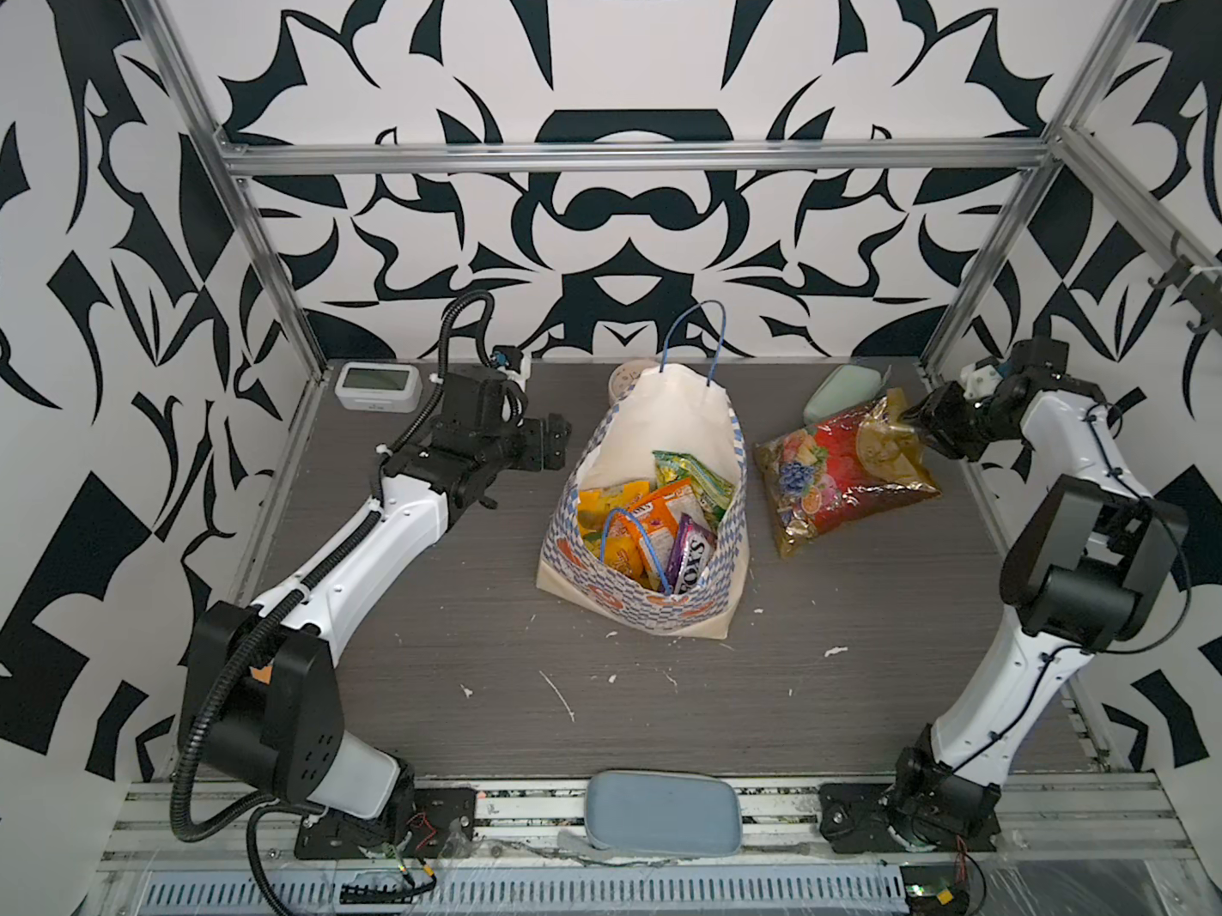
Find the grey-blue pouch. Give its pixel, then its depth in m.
(629, 813), 0.733 m
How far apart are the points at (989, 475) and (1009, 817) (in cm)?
55.1
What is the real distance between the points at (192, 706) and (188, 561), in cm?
54.4
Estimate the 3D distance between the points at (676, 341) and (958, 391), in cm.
51.7
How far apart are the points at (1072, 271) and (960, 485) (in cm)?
35.6
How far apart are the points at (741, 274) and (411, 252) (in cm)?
56.9
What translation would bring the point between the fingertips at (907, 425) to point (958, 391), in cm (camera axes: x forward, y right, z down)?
-9.4, 2.4, -4.6
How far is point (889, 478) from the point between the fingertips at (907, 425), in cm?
10.8
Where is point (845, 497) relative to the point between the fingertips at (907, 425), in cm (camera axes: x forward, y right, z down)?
-4.7, -11.0, 10.2
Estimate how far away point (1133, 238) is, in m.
0.78
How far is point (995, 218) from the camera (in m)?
1.04
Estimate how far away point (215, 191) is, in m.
0.97
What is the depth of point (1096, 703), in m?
0.88
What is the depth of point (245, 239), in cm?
103.4
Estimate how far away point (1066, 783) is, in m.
0.79
